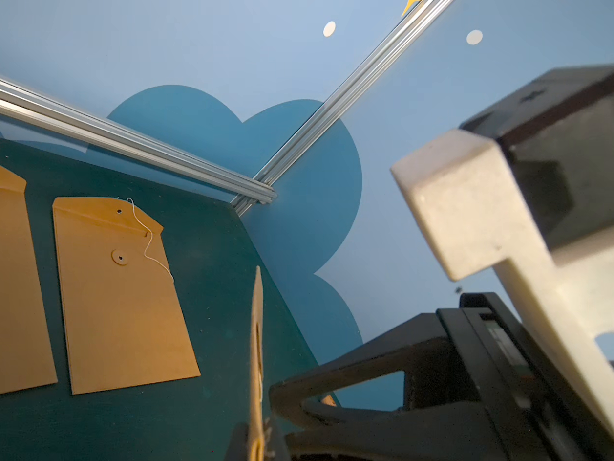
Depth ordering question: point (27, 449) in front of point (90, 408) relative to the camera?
yep

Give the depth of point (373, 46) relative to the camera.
70.1 cm

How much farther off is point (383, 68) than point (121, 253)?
30.2 cm

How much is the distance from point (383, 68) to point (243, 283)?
50.6 cm

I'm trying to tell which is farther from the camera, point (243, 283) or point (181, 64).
point (243, 283)

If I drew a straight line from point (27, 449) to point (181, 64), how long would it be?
47.7 cm

